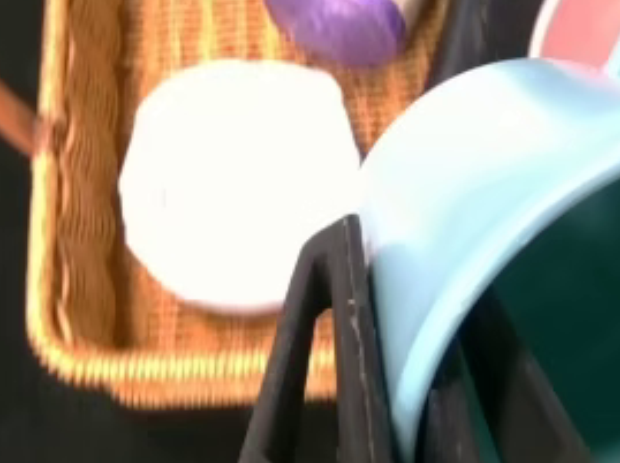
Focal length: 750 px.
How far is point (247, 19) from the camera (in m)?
0.37
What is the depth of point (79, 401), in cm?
32.0
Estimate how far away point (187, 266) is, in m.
0.29
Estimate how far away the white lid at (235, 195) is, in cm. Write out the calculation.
Real span ≈ 10.7 cm
Edge pixels: (217, 312), (257, 61)
Apparent span = sqrt((257 - 217)^2 + (312 - 61)^2) = 254 px
Distance from the camera = focal length * real span / apparent span = 750 * 10.7 / 254 = 31.6 cm
